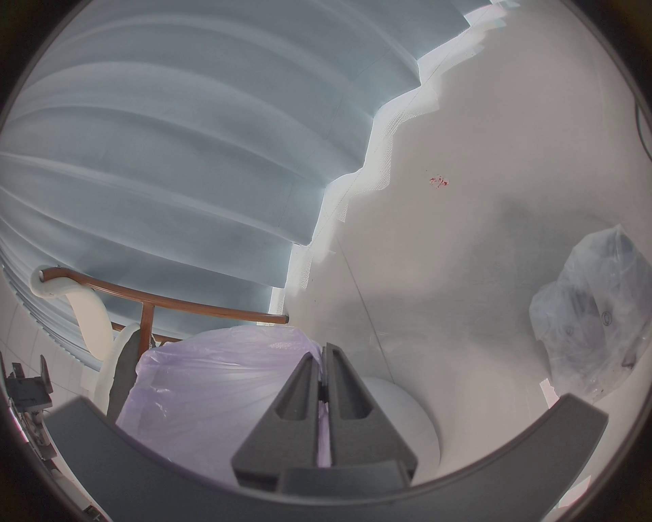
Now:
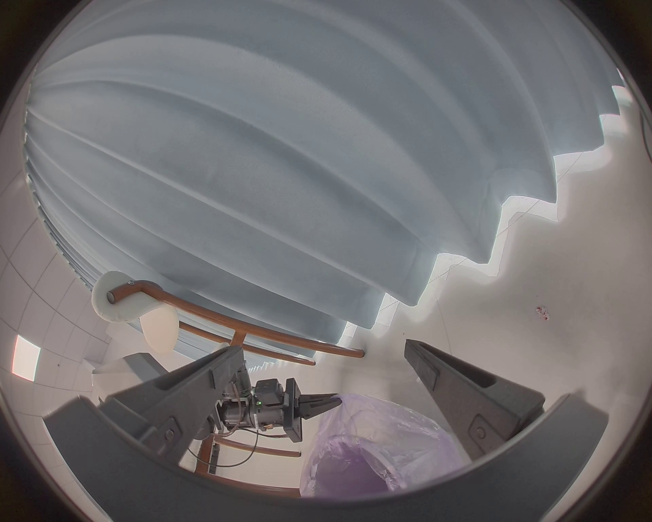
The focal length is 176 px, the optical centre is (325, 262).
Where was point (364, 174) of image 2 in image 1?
[210, 118]
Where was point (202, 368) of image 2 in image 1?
on the gripper
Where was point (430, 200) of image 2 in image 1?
[252, 110]
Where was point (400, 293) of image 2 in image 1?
[288, 229]
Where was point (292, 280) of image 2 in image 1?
[186, 243]
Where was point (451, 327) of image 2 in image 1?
[348, 250]
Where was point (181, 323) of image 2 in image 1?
[115, 324]
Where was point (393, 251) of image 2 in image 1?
[262, 185]
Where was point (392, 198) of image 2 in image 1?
[242, 132]
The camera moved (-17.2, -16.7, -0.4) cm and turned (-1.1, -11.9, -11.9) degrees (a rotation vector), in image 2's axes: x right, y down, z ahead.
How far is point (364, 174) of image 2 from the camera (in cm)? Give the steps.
In image 1: (210, 118)
Lens distortion: too large to triangulate
Depth ≈ 27.2 cm
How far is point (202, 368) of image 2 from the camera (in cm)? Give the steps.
In image 1: it moves with the camera, so can't triangulate
Depth ≈ 5.7 cm
